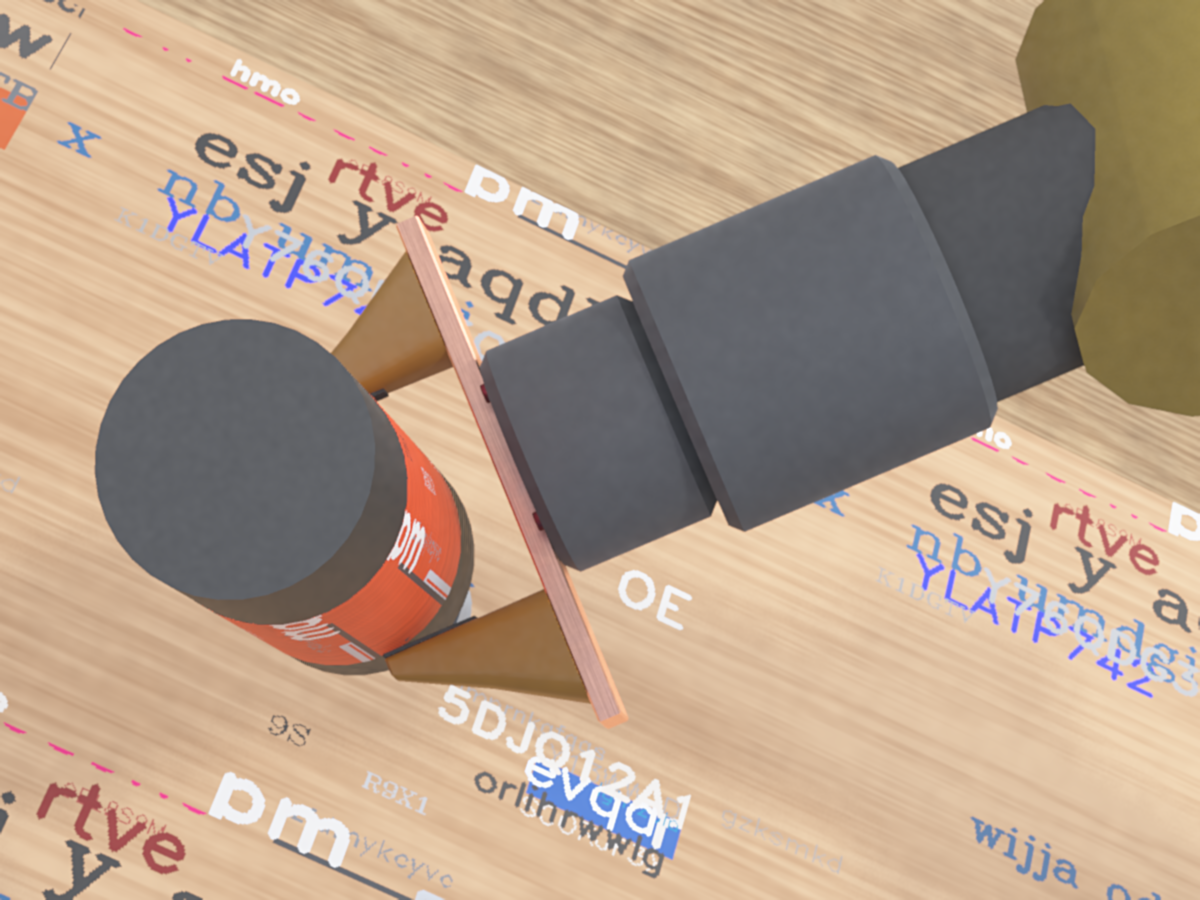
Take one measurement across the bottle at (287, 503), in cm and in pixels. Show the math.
Actual span: about 5.9 cm
Edges: (188, 596), (386, 412)
Span in the image = sqrt((386 - 188)^2 + (596 - 412)^2) = 270 px
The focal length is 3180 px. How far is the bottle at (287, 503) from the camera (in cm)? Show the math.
Depth = focal length * actual span / span in the image = 3180 * 5.9 / 270 = 69.5 cm
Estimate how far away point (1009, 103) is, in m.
2.779
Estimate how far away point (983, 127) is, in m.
2.745
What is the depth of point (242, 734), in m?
1.050
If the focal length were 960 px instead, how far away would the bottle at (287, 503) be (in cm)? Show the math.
Depth = focal length * actual span / span in the image = 960 * 5.9 / 270 = 21.0 cm
